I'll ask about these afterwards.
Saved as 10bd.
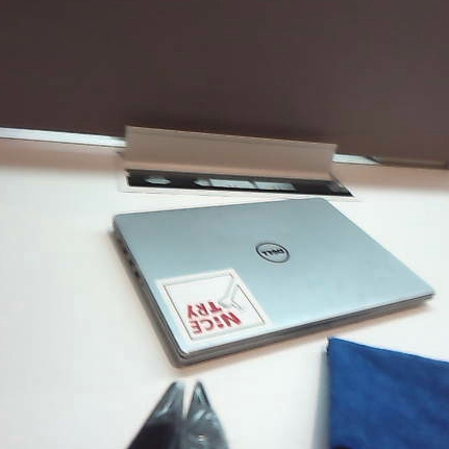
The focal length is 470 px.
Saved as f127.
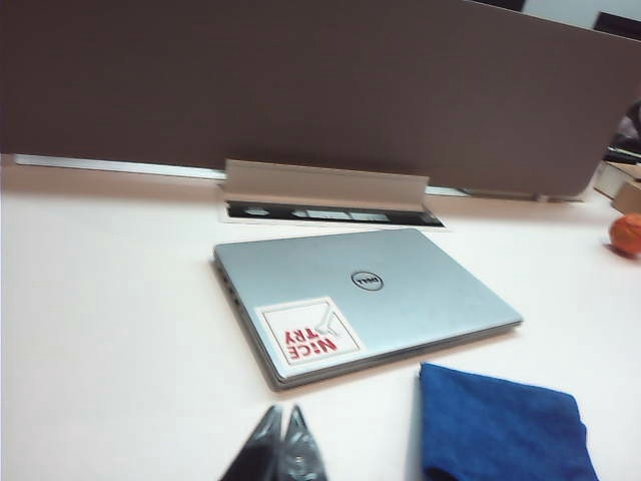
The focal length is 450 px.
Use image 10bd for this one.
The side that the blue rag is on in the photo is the right.
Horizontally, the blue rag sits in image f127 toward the right.
